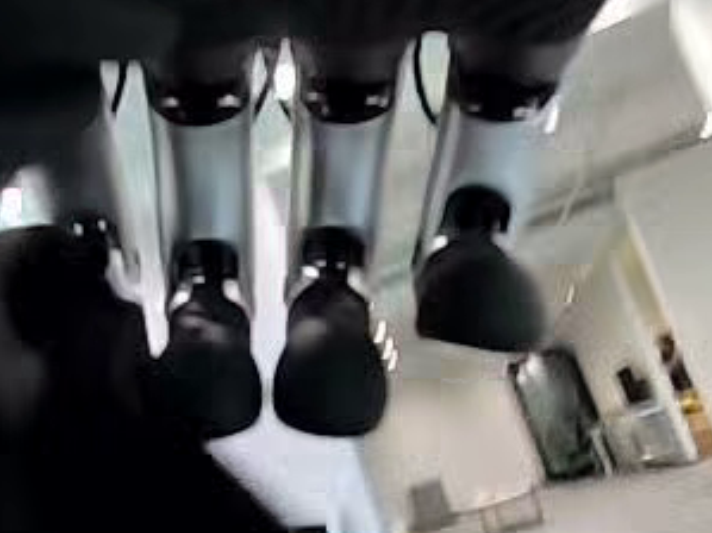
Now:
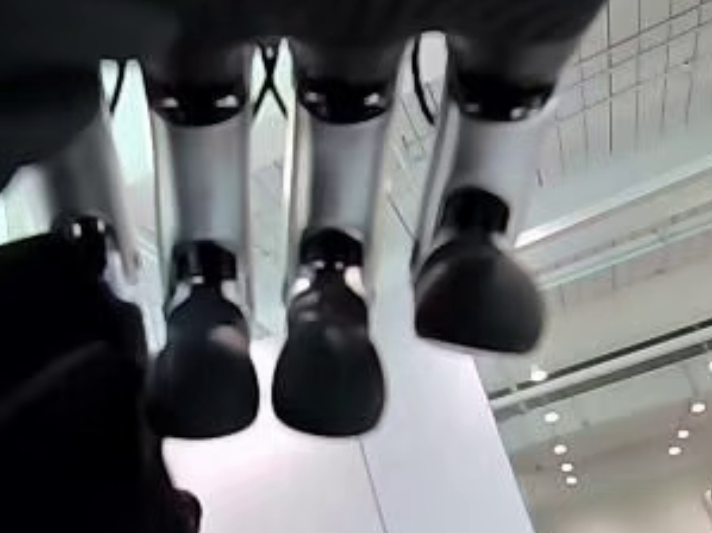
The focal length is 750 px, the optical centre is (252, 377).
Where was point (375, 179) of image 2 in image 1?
on the gripper
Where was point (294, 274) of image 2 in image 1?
on the gripper
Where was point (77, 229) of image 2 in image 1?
on the gripper
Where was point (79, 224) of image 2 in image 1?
on the gripper
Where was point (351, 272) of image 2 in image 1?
on the gripper
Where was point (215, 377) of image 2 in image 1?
on the gripper
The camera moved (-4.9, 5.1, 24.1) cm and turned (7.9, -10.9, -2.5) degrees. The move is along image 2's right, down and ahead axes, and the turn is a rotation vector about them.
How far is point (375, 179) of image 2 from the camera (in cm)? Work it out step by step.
Match in image 1: it moves with the camera, so can't triangulate
Depth ≈ 11.4 cm
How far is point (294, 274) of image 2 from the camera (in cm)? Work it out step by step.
Match in image 1: it moves with the camera, so can't triangulate
Depth ≈ 11.9 cm
